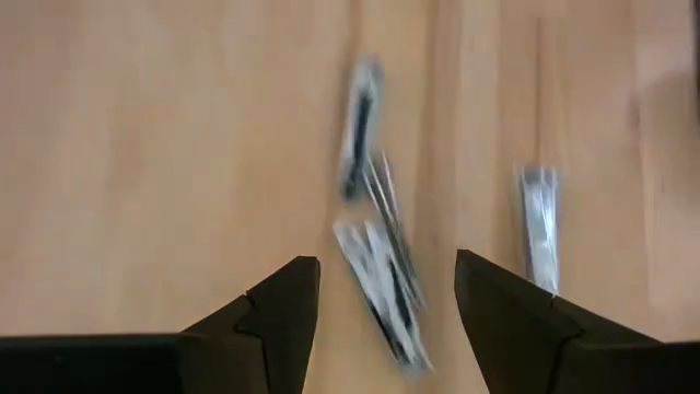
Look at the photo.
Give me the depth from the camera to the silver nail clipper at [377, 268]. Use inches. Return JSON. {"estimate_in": 7.3}
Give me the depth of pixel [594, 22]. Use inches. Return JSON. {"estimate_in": 9.2}
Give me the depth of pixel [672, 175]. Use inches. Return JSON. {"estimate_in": 8.6}
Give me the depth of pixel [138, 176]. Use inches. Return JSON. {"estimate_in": 7.0}
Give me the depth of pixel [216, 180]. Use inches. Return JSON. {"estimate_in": 7.2}
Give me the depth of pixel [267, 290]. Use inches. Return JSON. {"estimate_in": 3.0}
